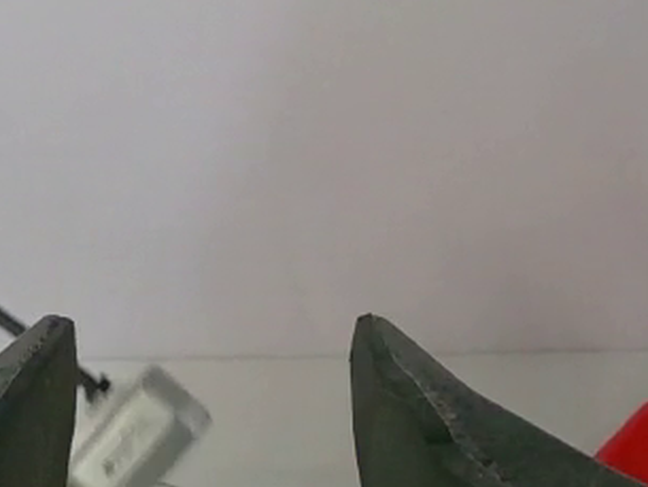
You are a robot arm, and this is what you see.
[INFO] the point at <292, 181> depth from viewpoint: 69.0 cm.
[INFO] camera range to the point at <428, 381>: 11.5 cm.
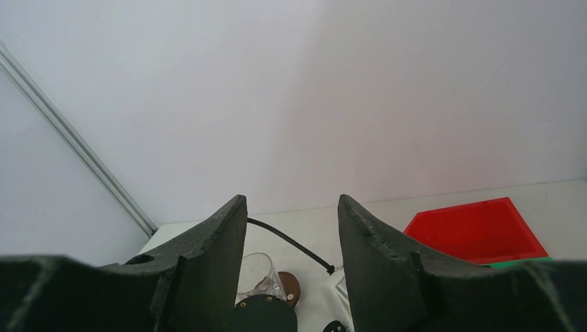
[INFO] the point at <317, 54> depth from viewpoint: 54.3 cm.
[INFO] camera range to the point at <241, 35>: 55.9 cm.
